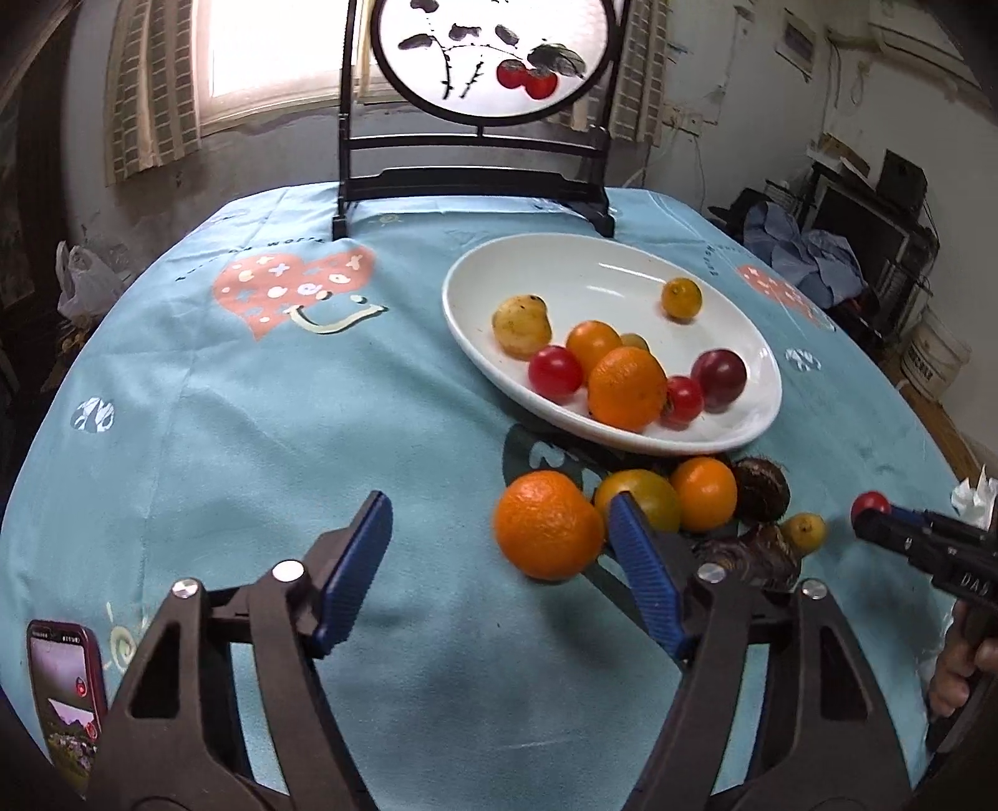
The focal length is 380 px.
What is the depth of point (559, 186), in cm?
48.1
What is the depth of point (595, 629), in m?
0.135
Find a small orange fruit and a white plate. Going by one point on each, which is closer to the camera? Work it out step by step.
Small orange fruit: pixel (546, 528), depth ≈ 13.2 cm
White plate: pixel (587, 277), depth ≈ 33.9 cm
Comparison: 13.2 < 33.9
Closer: small orange fruit
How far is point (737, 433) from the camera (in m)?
0.190
